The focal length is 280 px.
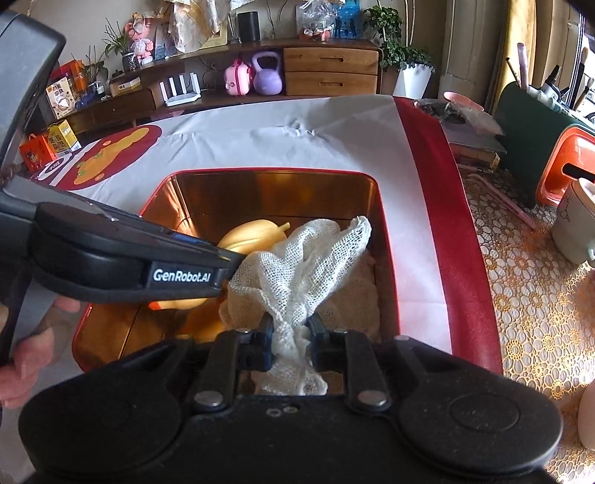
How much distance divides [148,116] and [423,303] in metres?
1.925

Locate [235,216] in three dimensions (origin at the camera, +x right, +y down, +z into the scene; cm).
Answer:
(-5.4, -3.5, 26.0)

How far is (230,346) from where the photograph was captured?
8.1cm

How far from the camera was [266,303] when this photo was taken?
0.131 m

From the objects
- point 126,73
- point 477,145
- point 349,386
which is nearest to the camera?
point 349,386

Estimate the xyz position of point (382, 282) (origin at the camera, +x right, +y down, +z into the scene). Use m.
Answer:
(0.049, 0.016, 0.145)

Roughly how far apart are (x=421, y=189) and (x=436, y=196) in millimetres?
20

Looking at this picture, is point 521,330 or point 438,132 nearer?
point 521,330

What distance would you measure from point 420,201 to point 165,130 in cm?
44.7

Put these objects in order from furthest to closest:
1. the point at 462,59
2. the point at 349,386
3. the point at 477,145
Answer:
the point at 462,59, the point at 477,145, the point at 349,386

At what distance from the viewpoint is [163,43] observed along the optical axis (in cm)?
132.3

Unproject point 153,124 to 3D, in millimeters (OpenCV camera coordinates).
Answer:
(-289, -269, 481)

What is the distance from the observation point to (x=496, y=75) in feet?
2.863

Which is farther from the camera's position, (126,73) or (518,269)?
(126,73)

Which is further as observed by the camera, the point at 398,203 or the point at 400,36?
the point at 400,36

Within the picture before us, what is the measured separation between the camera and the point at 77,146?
1601mm

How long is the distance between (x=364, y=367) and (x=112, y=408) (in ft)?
0.212

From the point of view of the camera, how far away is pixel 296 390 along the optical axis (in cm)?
11.2

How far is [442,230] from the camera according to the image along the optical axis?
23.7 cm

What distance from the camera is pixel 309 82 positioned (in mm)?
1290

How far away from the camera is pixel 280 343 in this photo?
0.116m

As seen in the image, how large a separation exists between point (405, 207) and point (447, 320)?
0.124 meters

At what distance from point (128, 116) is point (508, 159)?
2.023 metres
